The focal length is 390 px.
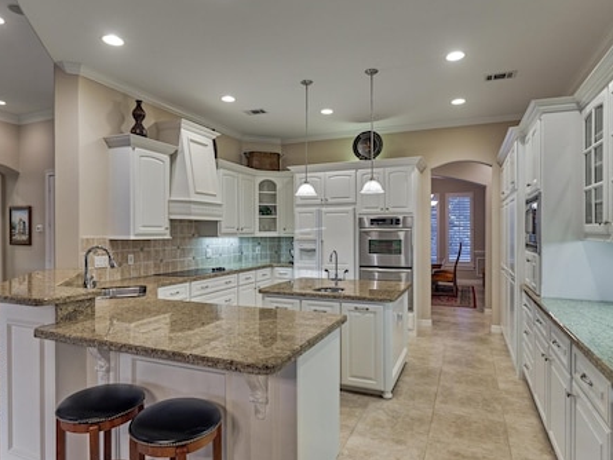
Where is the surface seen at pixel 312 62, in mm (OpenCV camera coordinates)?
(47, -1533, 3534)

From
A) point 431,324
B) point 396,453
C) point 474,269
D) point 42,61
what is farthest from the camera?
point 474,269

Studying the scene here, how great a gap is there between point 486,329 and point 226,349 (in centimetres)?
489

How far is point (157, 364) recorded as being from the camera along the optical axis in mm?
1922

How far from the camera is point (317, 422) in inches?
75.0

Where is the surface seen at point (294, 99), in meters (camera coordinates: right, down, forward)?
(-0.15, -1.54, 4.56)

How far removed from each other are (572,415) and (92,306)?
8.53 ft

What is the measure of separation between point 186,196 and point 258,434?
10.3ft

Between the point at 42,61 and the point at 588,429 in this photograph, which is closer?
the point at 588,429

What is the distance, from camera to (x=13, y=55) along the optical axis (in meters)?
3.82

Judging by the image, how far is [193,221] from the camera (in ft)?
16.9

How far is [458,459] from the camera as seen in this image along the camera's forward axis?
2.37 metres

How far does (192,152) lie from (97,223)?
4.30 ft

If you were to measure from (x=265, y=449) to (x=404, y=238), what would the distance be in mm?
3790

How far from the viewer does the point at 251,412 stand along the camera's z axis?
175cm

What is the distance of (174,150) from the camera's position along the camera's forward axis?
4301mm

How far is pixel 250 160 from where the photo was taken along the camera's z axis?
6082 millimetres

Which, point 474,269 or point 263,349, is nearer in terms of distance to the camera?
point 263,349

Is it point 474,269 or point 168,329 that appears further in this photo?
point 474,269

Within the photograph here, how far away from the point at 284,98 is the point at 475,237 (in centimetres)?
662

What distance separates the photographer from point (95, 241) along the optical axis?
3.73m

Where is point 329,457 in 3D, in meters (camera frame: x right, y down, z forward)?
(0.13, 1.25, 2.11)

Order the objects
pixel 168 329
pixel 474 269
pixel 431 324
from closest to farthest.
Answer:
pixel 168 329 → pixel 431 324 → pixel 474 269
